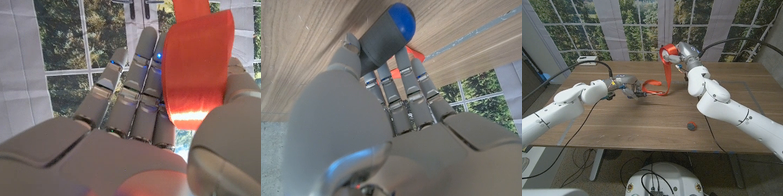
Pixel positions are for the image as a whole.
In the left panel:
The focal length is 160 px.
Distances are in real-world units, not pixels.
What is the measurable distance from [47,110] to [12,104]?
85mm

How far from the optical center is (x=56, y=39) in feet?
1.61

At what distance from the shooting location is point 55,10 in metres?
0.48

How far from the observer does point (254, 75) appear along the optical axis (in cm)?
53.9

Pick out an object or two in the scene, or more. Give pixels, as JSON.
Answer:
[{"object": "ribbon", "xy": [196, 69]}]

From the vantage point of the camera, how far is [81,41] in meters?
0.49

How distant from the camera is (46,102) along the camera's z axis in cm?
51.1

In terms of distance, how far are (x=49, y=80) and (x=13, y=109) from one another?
119 mm

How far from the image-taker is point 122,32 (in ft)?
1.61

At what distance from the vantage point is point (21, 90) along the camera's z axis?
1.655ft

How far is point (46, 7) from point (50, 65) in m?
0.14

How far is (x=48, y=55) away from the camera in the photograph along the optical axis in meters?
0.50

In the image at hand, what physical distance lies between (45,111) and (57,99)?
0.05 m

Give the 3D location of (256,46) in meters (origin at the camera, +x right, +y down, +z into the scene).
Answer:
(0.495, -0.189, 0.532)

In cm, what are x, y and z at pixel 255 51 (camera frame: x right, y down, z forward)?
(49.0, -17.1, 53.2)
